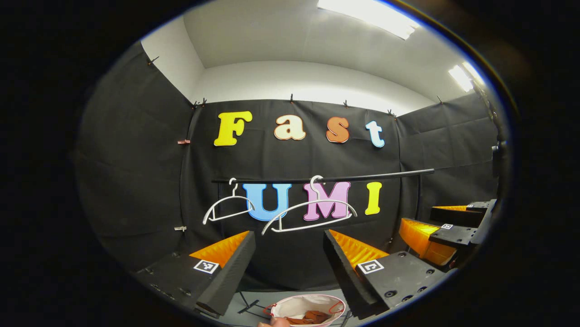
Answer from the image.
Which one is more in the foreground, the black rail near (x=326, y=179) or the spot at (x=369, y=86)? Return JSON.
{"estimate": "black rail near (x=326, y=179)"}
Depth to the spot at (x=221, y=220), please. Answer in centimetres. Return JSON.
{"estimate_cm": 88.6}
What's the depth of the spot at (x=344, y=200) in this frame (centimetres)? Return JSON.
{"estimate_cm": 94.5}
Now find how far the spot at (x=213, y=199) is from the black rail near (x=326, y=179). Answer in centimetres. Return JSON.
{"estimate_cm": 83.6}
